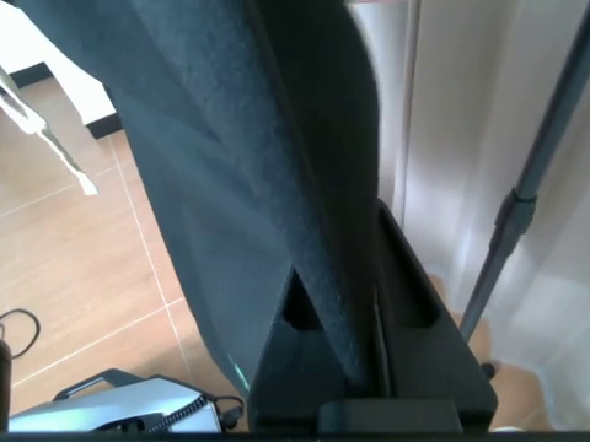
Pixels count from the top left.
Looking through the camera, the surface at [150, 404] is about 91 cm away.
The surface at [127, 377] sits 98 cm from the camera.
The distance from the camera to the surface at [124, 162] is 189 cm.
Depth-wise, of the surface at [134, 368] and the surface at [586, 141], the nearer is the surface at [586, 141].
Between the surface at [585, 211] and the surface at [189, 376], the lens is nearest to the surface at [585, 211].
Measured in 3D, the distance from the surface at [586, 141] to the surface at [585, 211] is 12 cm.
